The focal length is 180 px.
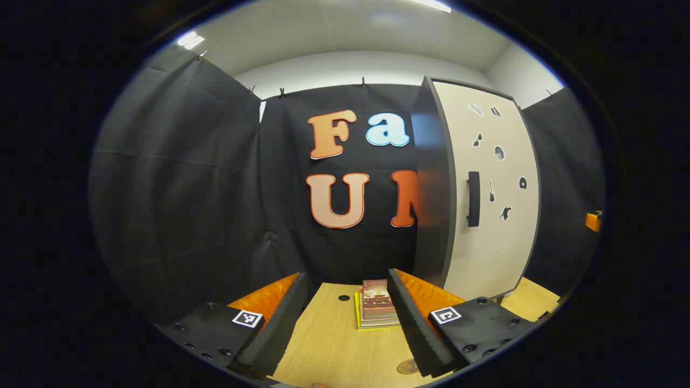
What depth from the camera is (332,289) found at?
0.818 m

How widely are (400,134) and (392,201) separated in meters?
0.419

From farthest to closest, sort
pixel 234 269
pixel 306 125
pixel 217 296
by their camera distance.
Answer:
pixel 306 125, pixel 234 269, pixel 217 296

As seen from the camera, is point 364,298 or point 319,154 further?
point 319,154

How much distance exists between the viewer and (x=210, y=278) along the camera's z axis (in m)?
0.473

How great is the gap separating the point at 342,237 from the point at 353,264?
185 mm

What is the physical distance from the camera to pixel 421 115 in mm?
528

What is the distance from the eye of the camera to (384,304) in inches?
20.06

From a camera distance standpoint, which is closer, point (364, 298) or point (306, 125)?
point (364, 298)

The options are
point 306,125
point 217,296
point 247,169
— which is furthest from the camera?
point 306,125

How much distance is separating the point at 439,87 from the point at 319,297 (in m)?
1.109

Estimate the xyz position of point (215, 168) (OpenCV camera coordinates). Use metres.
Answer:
(-0.570, -0.139, 0.604)

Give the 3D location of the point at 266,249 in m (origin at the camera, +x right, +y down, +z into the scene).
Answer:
(-0.441, 0.343, 0.868)

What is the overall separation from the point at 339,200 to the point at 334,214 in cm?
9.2

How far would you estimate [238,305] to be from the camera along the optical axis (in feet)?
0.245

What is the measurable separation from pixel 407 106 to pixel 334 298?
127.5 centimetres

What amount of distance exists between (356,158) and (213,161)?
70.8 centimetres

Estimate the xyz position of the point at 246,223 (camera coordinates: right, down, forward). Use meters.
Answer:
(-0.501, 0.157, 0.782)

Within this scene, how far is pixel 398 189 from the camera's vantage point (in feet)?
2.729

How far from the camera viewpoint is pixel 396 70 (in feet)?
3.691

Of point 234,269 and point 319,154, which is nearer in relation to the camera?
point 234,269

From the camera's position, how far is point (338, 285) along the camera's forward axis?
868 mm

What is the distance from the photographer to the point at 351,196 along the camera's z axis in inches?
34.87
